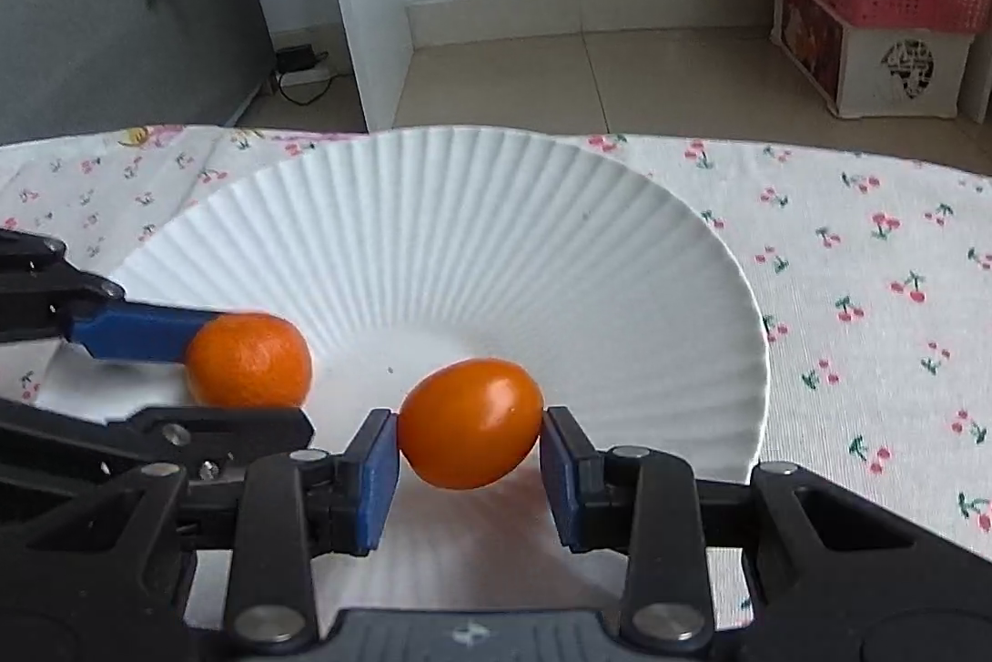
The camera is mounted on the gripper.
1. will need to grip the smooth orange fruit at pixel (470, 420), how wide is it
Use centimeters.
~3.3 centimeters
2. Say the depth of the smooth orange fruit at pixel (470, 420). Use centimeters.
~14.0 centimeters
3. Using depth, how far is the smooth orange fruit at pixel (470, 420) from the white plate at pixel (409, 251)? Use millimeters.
~109 millimeters
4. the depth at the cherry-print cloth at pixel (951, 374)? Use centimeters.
~17.9 centimeters
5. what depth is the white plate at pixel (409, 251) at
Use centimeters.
~24.0 centimeters
